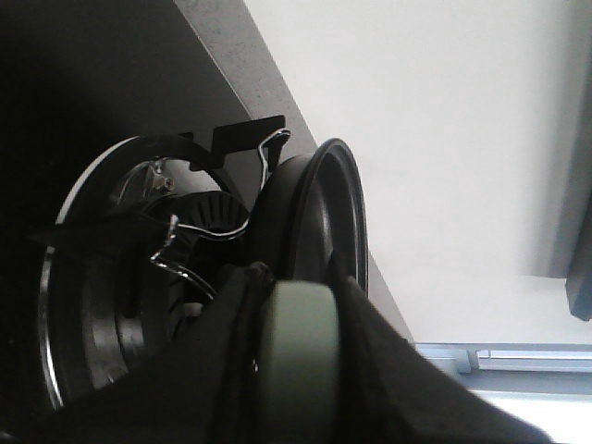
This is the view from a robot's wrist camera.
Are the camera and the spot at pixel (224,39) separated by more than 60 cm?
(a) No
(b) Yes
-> a
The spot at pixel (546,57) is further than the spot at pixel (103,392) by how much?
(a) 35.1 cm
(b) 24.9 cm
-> a
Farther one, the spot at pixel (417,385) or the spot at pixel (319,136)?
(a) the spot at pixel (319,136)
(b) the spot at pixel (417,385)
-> a
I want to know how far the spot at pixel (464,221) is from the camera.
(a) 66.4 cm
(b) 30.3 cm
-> a
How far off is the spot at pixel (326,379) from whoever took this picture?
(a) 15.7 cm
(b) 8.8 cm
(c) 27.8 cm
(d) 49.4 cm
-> b
